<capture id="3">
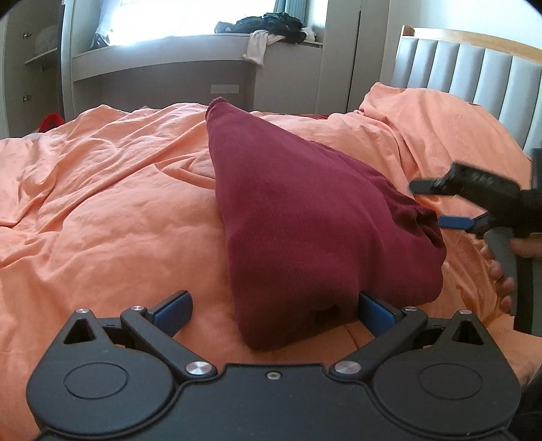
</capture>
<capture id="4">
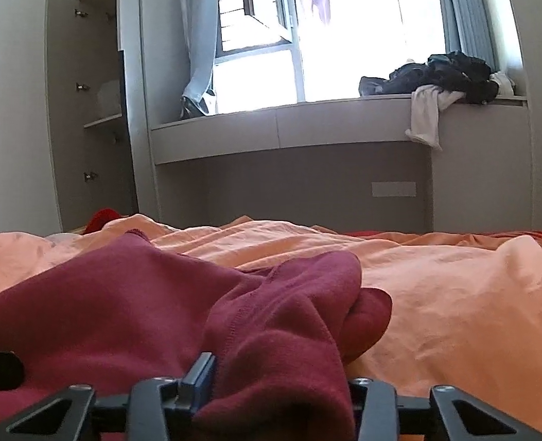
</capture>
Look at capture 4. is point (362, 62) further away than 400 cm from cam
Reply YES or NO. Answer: NO
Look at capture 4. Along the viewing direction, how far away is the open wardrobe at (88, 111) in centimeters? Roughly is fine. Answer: 219 cm
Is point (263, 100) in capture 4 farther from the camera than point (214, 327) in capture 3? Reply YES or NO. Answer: YES
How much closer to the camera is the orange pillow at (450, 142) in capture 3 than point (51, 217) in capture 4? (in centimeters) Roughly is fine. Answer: 148 cm
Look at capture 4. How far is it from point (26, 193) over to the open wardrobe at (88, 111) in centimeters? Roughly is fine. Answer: 69 cm
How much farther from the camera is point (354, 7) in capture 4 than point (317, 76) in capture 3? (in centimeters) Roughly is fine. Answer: 60 cm
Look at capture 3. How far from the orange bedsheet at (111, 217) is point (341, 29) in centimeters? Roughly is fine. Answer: 209 cm
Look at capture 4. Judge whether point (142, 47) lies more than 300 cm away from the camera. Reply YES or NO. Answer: NO
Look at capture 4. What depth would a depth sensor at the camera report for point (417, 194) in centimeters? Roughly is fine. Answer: 214 cm
